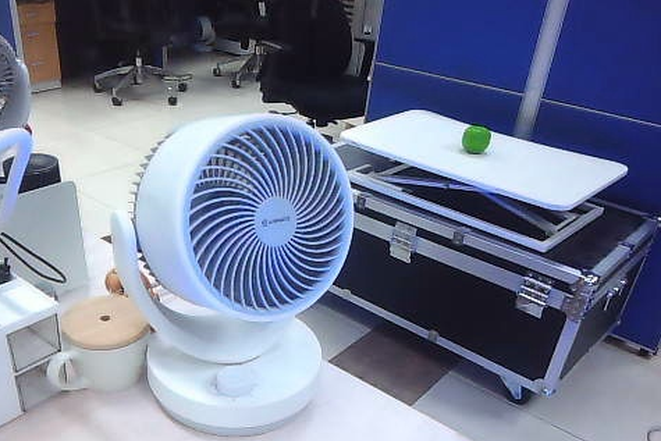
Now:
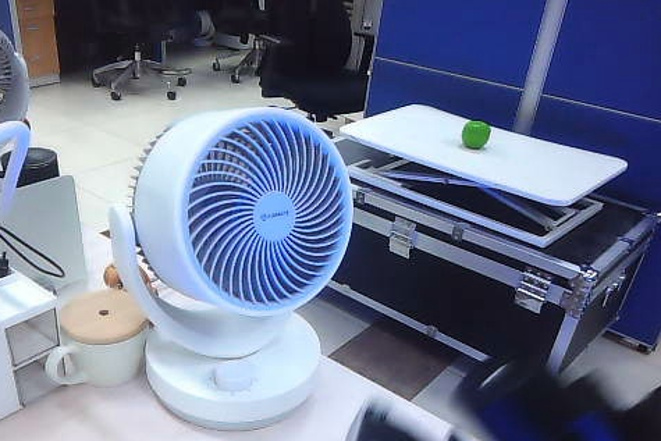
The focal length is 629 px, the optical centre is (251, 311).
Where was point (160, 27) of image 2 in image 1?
[161, 33]
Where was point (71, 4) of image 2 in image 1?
[72, 11]
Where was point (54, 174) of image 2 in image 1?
[56, 180]
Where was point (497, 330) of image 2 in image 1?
[498, 334]
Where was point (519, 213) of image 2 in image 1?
[520, 218]
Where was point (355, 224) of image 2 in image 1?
[356, 229]
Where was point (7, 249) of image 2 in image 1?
[9, 255]
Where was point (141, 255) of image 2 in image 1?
[142, 260]
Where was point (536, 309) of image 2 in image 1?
[537, 314]
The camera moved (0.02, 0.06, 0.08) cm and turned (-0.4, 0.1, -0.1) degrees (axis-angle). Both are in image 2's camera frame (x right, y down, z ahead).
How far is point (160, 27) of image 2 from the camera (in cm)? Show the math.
Match in image 1: (161, 33)
Lens distortion: small
With the camera's turn undone = (161, 33) rotated by (0.4, -0.1, 0.1) degrees = (160, 28)
Shift in y = 28 - 27 = 1 px, too small to triangulate
Depth ≈ 448.1 cm
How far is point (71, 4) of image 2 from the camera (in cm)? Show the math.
Match in image 1: (72, 11)
Lens distortion: small
With the camera's turn undone = (72, 11) rotated by (0.4, -0.1, 0.1) degrees = (71, 5)
Shift in y = 5 - 4 = 1 px, too small to triangulate
Depth ≈ 446.8 cm
